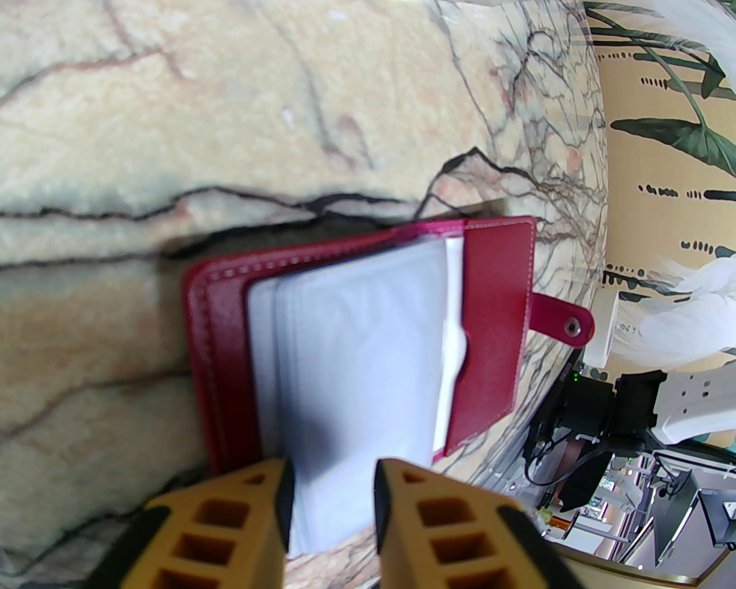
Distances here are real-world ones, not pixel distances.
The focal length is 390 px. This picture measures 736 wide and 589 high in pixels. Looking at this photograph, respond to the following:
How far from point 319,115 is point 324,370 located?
0.196 feet

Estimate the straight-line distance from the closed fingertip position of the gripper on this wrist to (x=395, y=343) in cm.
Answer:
3.8

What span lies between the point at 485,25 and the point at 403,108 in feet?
0.30

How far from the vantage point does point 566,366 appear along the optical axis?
0.36 metres

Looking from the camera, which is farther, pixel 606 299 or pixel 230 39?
pixel 606 299

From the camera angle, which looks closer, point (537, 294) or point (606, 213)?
point (537, 294)

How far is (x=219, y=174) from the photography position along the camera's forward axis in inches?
2.86

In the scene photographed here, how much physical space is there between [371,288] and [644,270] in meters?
0.66

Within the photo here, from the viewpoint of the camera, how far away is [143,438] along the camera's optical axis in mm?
69

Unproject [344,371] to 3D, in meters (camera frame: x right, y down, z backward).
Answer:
(0.002, 0.021, -0.091)

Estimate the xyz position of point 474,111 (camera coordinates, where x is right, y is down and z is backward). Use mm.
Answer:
(56, -69, -135)

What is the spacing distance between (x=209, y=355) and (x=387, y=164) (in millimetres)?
71

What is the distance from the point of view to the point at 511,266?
0.490 ft

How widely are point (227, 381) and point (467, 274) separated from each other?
9.2 centimetres

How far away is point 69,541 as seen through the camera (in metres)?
0.06

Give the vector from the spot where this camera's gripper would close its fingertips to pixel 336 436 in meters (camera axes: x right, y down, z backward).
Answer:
(0.006, -0.006, -0.003)

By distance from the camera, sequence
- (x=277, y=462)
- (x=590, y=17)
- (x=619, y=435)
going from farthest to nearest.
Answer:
(x=590, y=17), (x=619, y=435), (x=277, y=462)

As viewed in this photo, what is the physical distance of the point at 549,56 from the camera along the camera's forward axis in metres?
0.21

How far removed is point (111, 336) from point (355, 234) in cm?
6.5

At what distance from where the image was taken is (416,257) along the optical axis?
0.10m

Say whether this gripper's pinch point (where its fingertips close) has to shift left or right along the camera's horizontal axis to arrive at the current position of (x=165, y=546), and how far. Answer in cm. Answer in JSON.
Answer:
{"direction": "left", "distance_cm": 2.4}

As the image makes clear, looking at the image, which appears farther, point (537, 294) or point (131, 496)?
point (537, 294)

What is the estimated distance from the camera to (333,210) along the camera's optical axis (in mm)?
95

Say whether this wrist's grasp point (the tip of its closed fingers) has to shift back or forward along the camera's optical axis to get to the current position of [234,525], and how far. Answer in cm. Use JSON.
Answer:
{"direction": "back", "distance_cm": 2.2}

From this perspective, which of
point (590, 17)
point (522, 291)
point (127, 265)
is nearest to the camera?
point (127, 265)

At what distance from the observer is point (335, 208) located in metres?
0.10

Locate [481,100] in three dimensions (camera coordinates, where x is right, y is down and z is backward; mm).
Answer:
(62, -77, -140)
